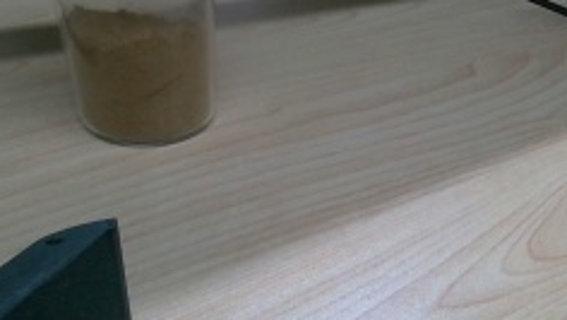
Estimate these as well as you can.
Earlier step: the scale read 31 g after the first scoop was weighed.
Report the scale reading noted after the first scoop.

31 g

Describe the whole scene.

A clear container with brown powder in it stands on a light wood-grain surface, with its top out of view. A dark gripper part shows at the lower left, and a brighter patch of light falls across the lower right of the surface.

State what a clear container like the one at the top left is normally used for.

It is normally used for storing and holding things such as dry goods or powders.

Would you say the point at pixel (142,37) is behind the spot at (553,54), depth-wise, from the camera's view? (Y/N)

N

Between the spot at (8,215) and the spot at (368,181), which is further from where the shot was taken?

the spot at (368,181)

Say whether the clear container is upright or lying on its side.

It is standing upright.

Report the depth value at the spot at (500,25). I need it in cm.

37.3 cm

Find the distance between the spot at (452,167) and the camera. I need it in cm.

21.5 cm

